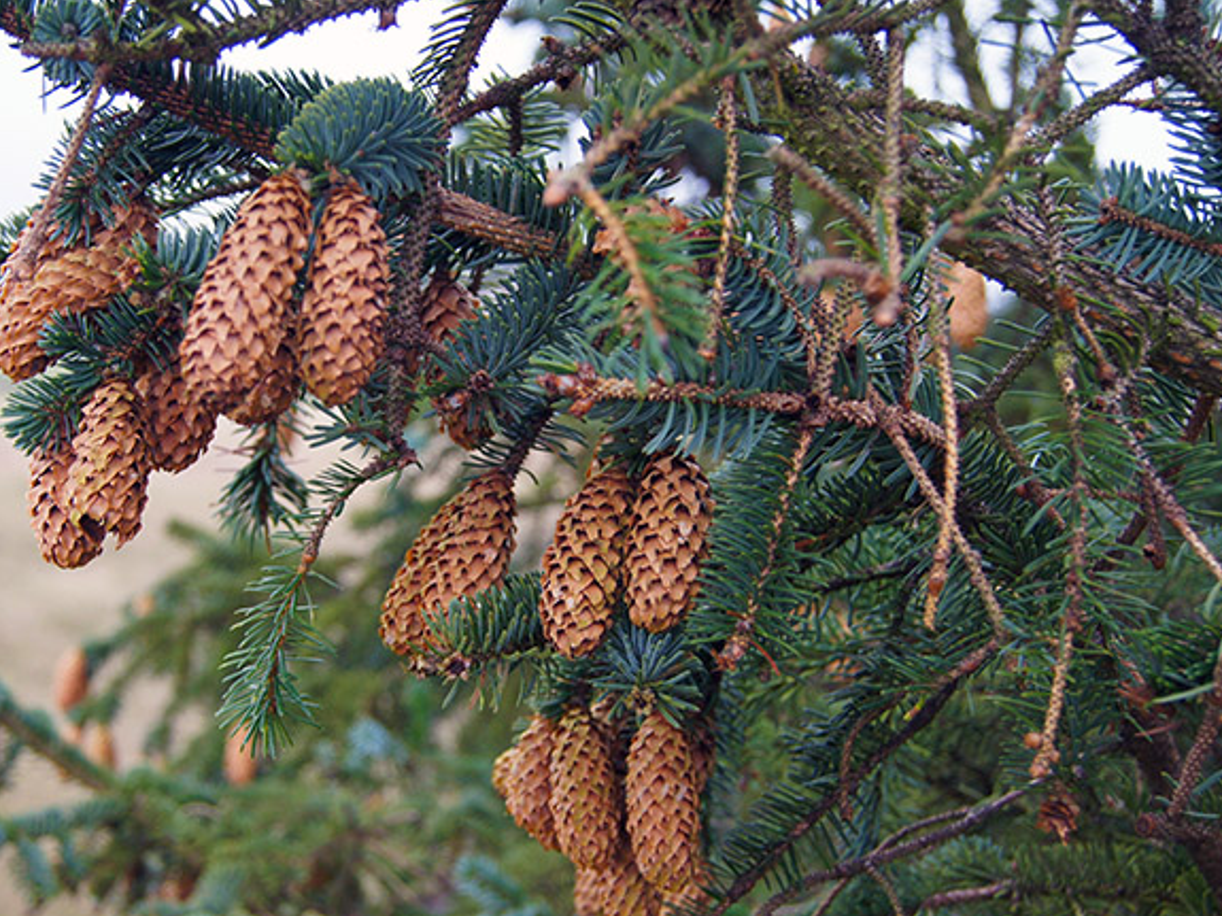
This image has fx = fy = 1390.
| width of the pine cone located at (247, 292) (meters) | 0.026 |
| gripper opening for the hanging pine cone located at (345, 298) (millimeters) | 25 |
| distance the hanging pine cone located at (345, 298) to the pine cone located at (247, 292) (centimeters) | 2.9 |
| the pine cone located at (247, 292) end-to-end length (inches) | 2.8 |
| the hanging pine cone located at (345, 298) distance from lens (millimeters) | 417 |
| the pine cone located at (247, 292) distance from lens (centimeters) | 41.1 |
